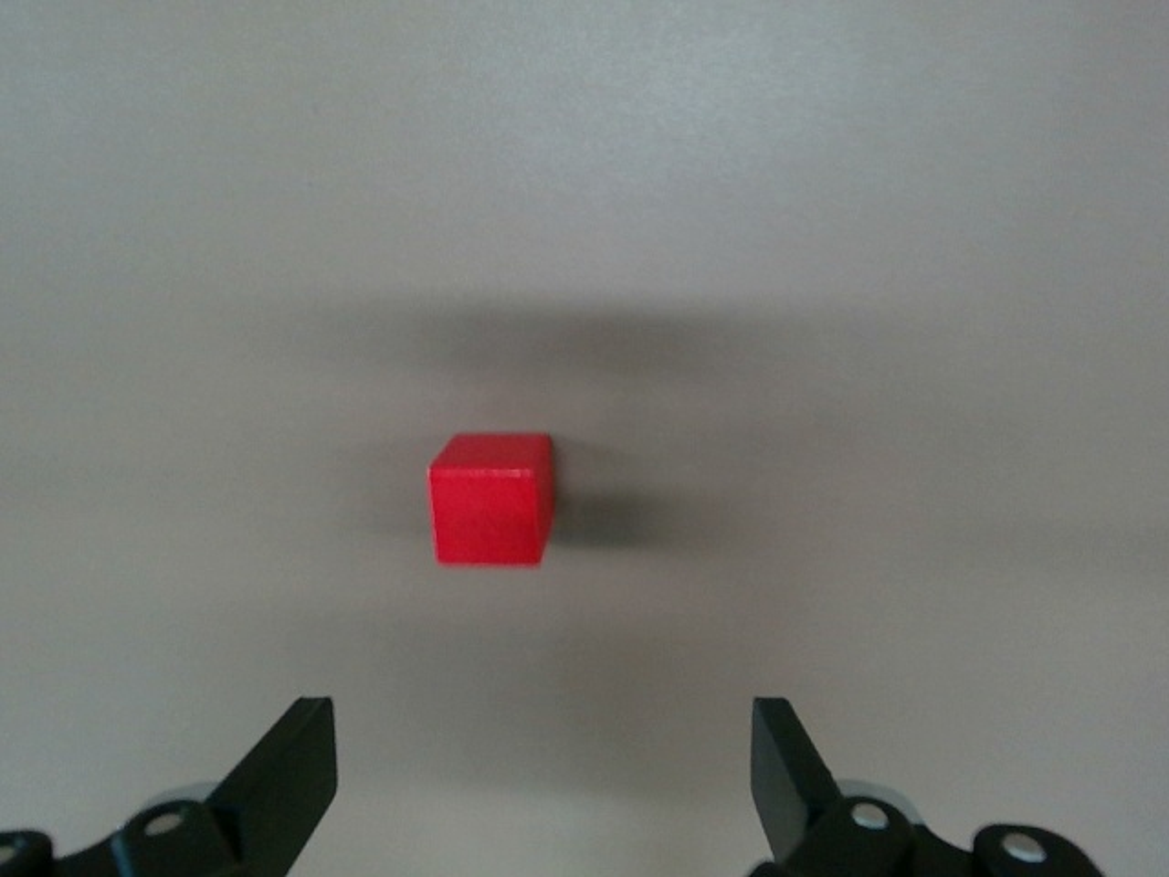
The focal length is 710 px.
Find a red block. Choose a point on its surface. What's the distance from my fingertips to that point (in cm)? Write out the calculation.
Where the fingertips would meet: pixel (545, 714), depth ≈ 16.4 cm
Red block: pixel (494, 501), depth ≈ 29.8 cm
Forward = object depth − fingertip depth = 29.8 − 16.4 = 13.4 cm
Right of the fingertips ≈ -3.0 cm
Down from the fingertips ≈ -3.9 cm
Straight-line distance = √(forward² + right² + down²) = √(13.4² + (-3.0)² + (-3.9)²) = 14.3 cm
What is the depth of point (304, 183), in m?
0.31
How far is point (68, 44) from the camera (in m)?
0.30
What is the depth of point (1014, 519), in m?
0.34
